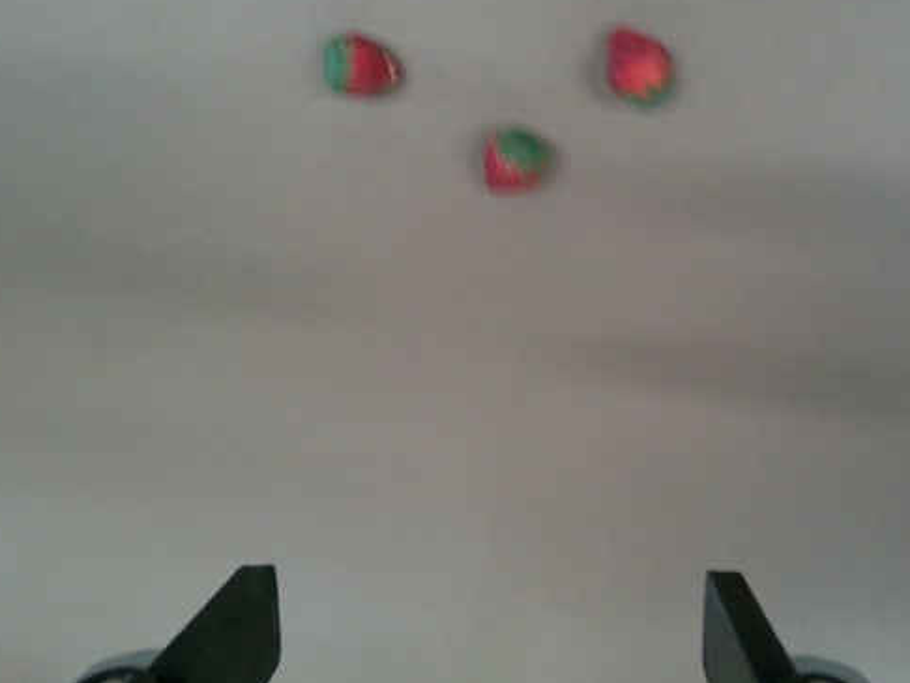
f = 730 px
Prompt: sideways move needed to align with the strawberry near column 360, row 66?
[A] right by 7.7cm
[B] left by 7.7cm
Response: B

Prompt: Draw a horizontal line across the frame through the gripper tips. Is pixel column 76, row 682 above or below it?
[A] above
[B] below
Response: B

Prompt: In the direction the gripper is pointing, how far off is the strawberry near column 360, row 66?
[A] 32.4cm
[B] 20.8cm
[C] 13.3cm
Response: B

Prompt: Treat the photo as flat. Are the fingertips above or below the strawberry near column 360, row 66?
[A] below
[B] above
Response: A

